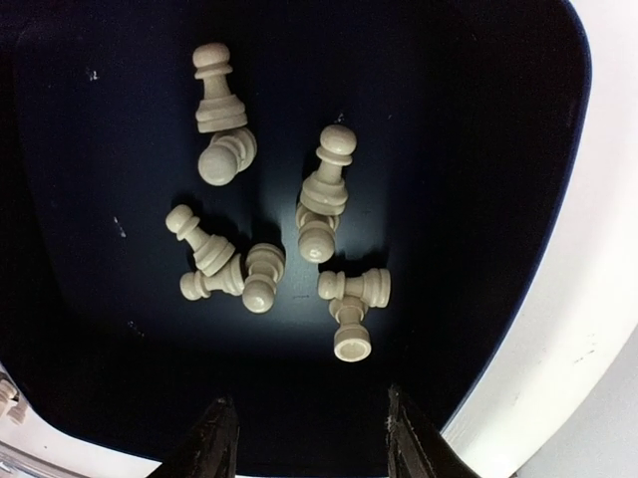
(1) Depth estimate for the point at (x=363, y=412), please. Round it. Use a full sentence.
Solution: In camera coordinates, the point at (x=363, y=412) has a depth of 6 inches.
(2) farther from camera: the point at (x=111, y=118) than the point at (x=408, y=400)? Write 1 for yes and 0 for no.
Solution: 1
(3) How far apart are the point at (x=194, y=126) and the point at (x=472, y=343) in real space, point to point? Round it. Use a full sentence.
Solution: The point at (x=194, y=126) and the point at (x=472, y=343) sit about 5 inches from each other.
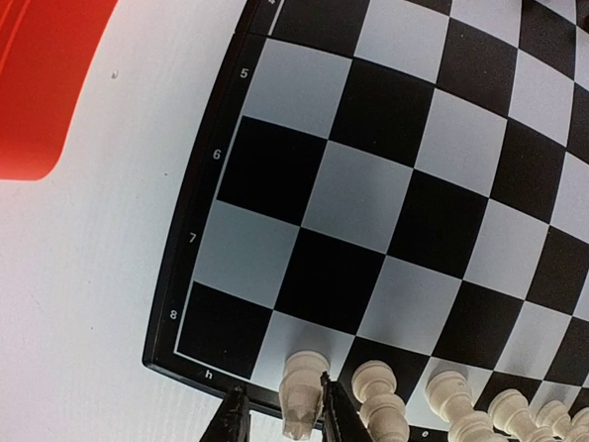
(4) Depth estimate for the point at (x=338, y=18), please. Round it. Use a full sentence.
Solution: In camera coordinates, the point at (x=338, y=18) has a depth of 4 inches.
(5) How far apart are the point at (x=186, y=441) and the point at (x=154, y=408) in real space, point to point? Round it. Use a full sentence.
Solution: The point at (x=186, y=441) and the point at (x=154, y=408) sit about 1 inch from each other.
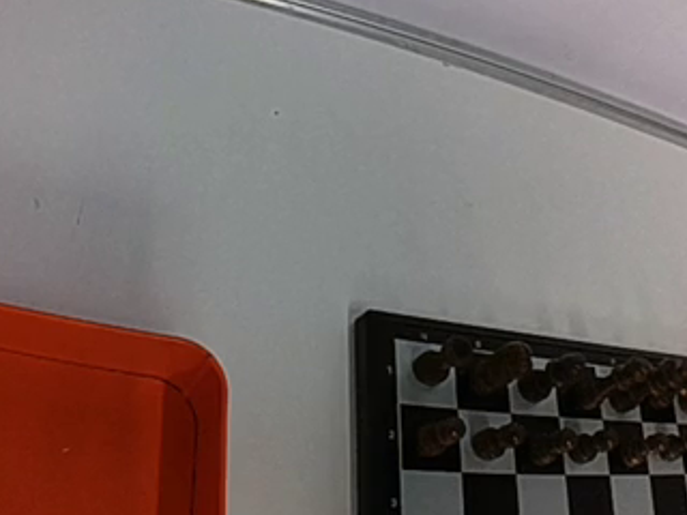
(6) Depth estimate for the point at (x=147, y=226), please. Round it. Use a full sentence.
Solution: In camera coordinates, the point at (x=147, y=226) has a depth of 13 inches.
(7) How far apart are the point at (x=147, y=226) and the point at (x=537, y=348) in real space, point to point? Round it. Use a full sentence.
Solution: The point at (x=147, y=226) and the point at (x=537, y=348) sit about 8 inches from each other.
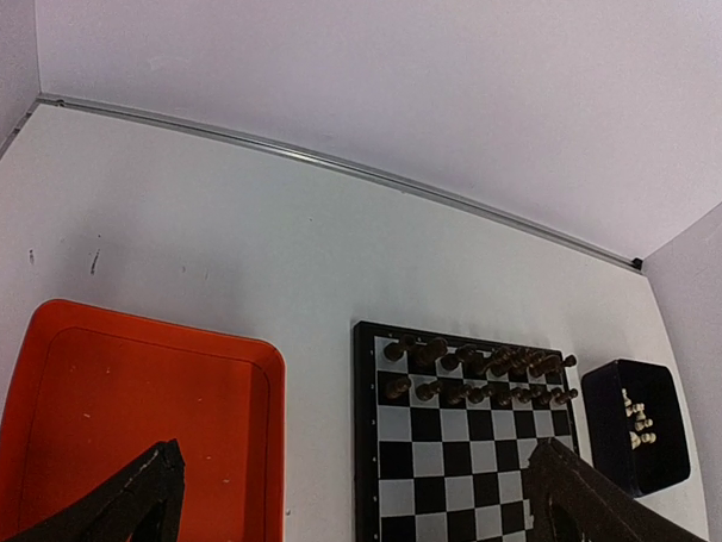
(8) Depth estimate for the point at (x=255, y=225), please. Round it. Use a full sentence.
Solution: In camera coordinates, the point at (x=255, y=225) has a depth of 15 inches.
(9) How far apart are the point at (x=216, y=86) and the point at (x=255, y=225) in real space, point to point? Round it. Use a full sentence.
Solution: The point at (x=216, y=86) and the point at (x=255, y=225) sit about 7 inches from each other.
